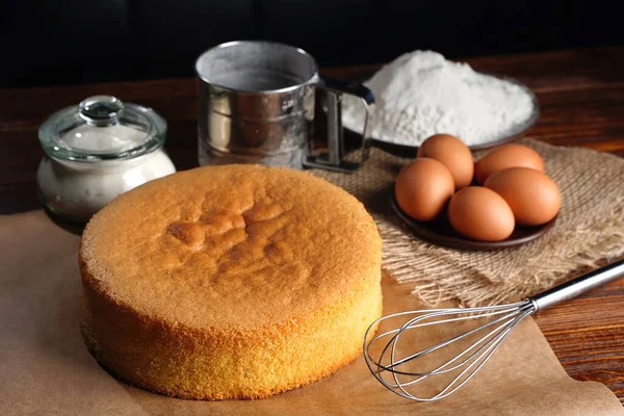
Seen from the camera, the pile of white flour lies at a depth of 107.7 cm.
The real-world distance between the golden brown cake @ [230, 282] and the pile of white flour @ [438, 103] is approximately 34.1 cm.
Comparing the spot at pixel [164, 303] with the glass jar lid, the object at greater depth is the glass jar lid.
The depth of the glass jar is 92.5 cm.
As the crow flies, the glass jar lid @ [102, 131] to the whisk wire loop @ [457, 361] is 33.2 cm.
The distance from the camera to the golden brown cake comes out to 82.2 cm.
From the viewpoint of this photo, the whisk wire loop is 85.9 cm away.
